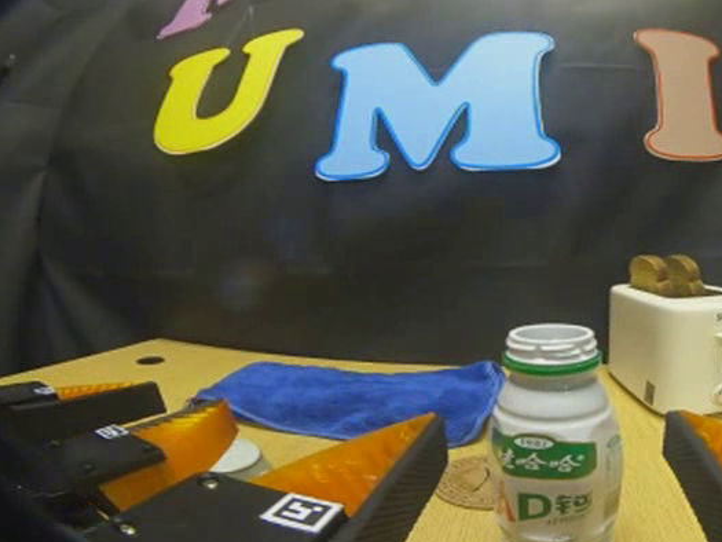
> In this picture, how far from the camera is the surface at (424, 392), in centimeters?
41.4 cm
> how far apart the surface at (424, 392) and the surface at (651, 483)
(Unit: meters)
0.246 m
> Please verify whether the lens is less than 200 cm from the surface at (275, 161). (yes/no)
yes
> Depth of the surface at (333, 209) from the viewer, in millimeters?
654 mm
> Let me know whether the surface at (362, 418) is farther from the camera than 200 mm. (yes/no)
yes
